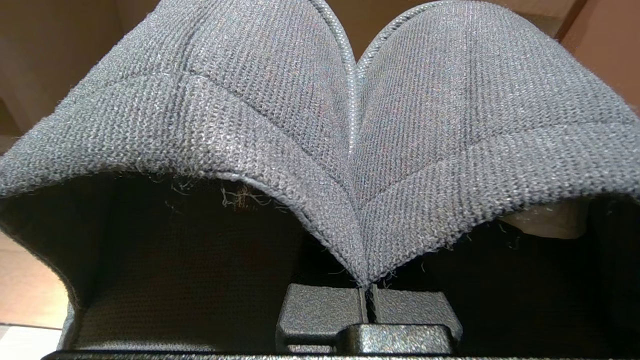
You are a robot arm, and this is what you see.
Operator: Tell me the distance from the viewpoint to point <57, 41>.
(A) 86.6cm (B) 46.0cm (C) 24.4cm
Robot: (A) 86.6cm
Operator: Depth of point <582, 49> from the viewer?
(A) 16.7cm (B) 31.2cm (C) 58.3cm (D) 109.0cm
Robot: (C) 58.3cm
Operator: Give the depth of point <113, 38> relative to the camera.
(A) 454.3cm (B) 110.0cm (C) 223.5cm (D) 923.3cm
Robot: (B) 110.0cm
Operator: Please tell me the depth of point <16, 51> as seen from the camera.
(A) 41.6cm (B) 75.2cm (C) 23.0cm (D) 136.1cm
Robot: (B) 75.2cm
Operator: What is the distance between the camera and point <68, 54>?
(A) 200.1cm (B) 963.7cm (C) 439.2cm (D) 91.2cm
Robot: (D) 91.2cm
